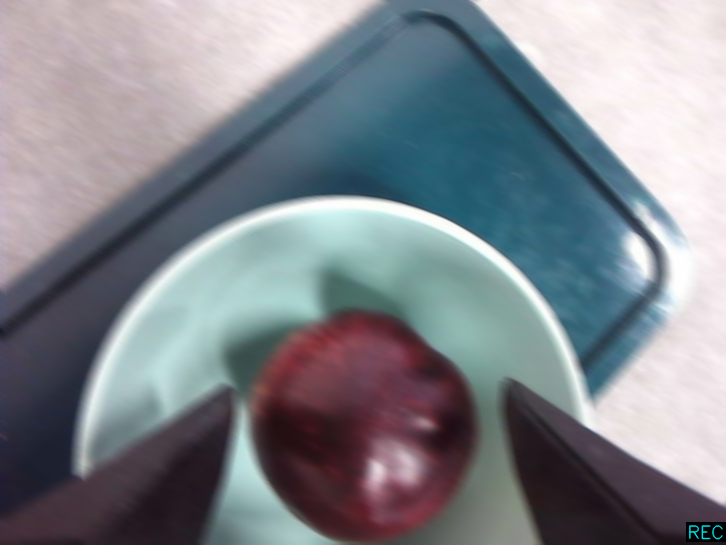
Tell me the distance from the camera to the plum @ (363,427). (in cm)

It's roughly 11.8 cm from the lens.

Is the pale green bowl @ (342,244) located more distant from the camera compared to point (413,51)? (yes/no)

no

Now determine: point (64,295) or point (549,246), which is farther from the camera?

I think point (549,246).

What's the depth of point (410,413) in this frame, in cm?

I'd say 12.2 cm.

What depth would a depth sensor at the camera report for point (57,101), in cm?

It's 18.3 cm away.

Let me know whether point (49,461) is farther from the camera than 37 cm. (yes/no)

no

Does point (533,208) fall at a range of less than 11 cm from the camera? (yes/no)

no

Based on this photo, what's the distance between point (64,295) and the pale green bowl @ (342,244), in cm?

They're about 9.5 cm apart.

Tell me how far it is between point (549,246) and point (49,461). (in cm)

Approximately 18.5 cm.

